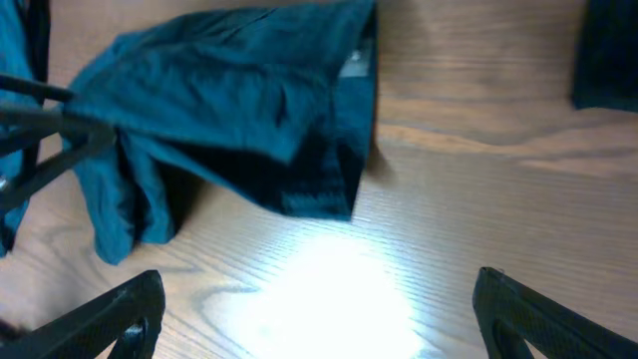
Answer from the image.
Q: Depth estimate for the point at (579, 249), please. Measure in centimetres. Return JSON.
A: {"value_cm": 25.6}
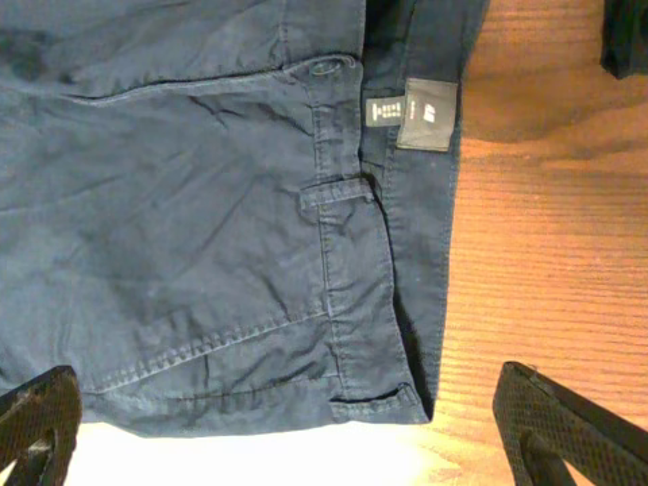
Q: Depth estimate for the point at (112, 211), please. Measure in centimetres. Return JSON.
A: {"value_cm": 28.8}
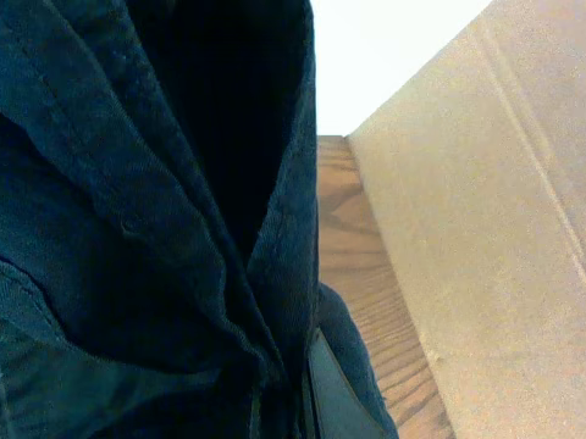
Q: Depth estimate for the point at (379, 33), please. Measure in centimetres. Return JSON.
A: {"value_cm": 30.8}
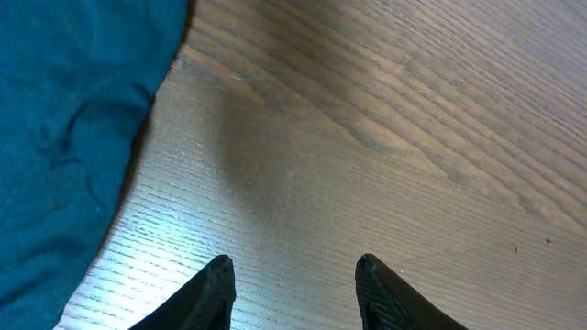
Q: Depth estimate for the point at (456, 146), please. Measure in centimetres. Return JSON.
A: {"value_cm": 24.7}
